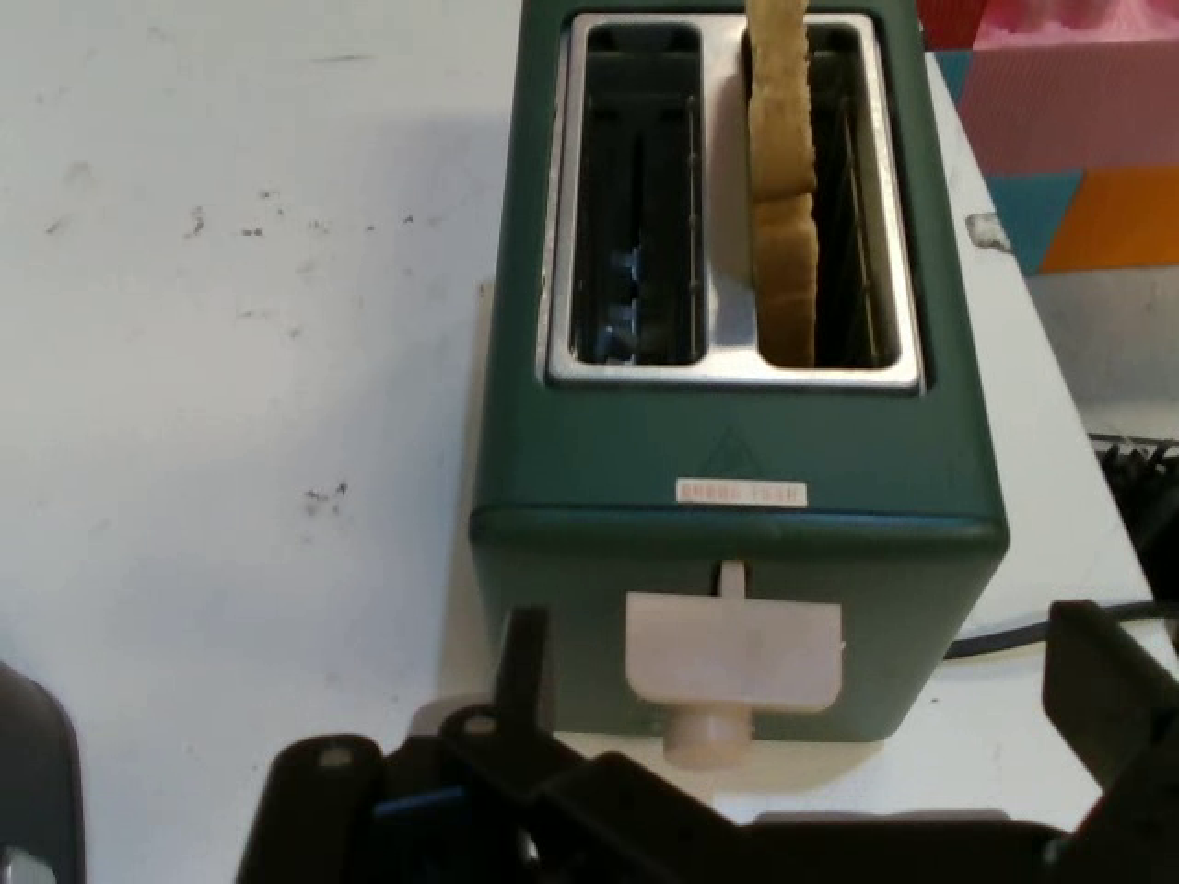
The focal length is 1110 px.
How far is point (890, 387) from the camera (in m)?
0.273
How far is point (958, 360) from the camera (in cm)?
28.1
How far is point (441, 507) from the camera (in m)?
0.449
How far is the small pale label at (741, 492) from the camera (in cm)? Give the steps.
Actual span: about 3.0 cm
Edge pixels: (675, 490), (805, 495)
Apparent span = sqrt((805 - 675)^2 + (495 - 490)^2) = 130 px
Distance = focal length * actual span / apparent span = 1110 * 3.0 / 130 = 25.6 cm
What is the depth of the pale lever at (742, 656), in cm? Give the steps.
Actual span: about 5.1 cm
Edge pixels: (636, 693), (840, 624)
Apparent span = sqrt((840 - 636)^2 + (693 - 624)^2) = 215 px
Distance = focal length * actual span / apparent span = 1110 * 5.1 / 215 = 26.3 cm
